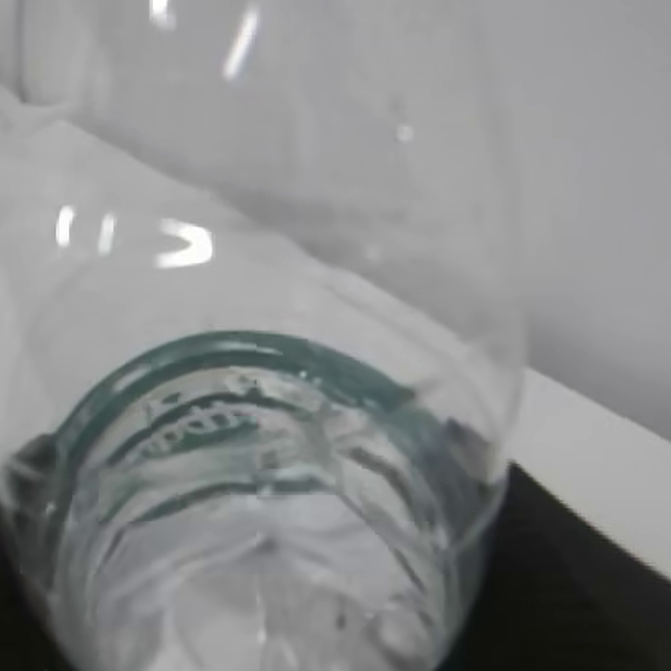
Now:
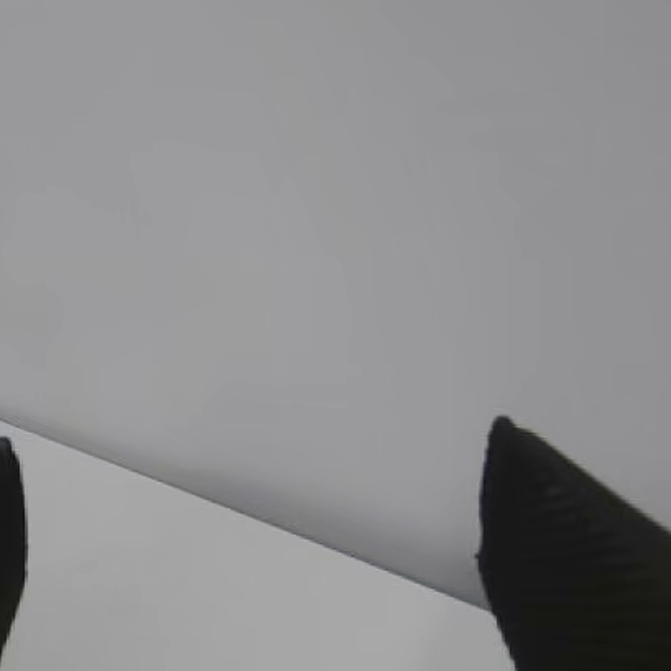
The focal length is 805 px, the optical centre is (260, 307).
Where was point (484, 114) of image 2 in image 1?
out of view
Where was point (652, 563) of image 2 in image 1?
on the gripper
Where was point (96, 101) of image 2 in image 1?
out of view
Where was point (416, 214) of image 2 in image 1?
out of view
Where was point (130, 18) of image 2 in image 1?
out of view
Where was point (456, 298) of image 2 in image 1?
out of view
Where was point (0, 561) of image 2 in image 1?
on the gripper
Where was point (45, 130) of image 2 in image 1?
out of view
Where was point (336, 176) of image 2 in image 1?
out of view
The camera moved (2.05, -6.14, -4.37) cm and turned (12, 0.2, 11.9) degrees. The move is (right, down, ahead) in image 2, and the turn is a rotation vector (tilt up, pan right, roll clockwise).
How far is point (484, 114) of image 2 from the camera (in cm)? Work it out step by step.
Match in image 1: out of view, so can't triangulate
Depth by eye ≈ 27.8 cm
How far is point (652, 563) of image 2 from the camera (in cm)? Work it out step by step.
Match in image 1: it moves with the camera, so can't triangulate
Depth by eye ≈ 8.2 cm
